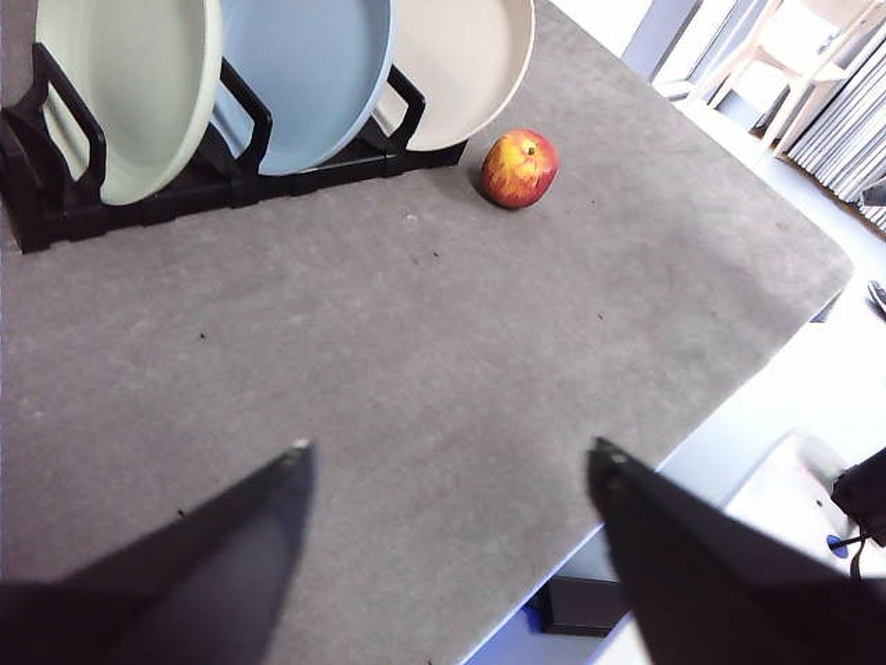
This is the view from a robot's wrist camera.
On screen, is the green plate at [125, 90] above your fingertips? yes
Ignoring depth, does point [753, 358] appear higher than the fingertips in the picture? yes
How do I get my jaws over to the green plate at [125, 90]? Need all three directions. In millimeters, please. left 229mm, then up 75mm, then forward 365mm
